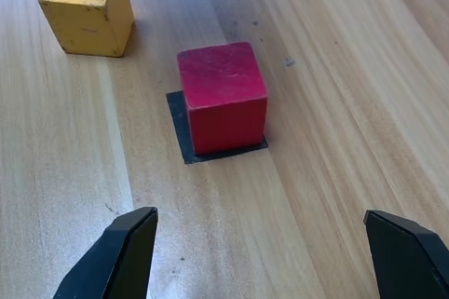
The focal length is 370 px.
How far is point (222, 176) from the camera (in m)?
0.208
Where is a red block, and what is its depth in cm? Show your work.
Position in the image: (222, 78)
Edge pixels: (216, 46), (234, 148)
Apparent span = sqrt((234 - 216)^2 + (148 - 46)^2) = 104 px
Physical span ≈ 5.6 cm
Distance = focal length * physical span / apparent span = 370 * 5.6 / 104 = 19.9 cm
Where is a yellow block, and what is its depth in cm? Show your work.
Position in the image: (89, 17)
Edge pixels: (47, 18), (133, 18)
Apparent span = 133 - 47 = 86 px
Physical span ≈ 5.6 cm
Distance = focal length * physical span / apparent span = 370 * 5.6 / 86 = 24.1 cm
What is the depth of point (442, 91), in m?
0.234
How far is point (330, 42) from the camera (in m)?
0.255
